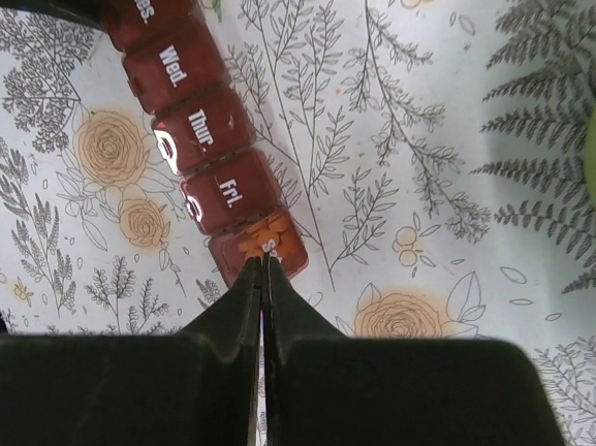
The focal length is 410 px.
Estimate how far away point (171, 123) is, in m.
0.17
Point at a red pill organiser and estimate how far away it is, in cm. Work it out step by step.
Position in the image: (153, 22)
Opposite edges: (154, 131), (236, 95)
Span in the image = √((236 − 154)² + (131 − 95)²) = 90 px
Real span ≈ 3.9 cm
Distance from the camera = focal length × real span / span in the image = 410 × 3.9 / 90 = 17.8 cm
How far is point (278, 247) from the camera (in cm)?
17.5
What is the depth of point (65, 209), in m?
0.22
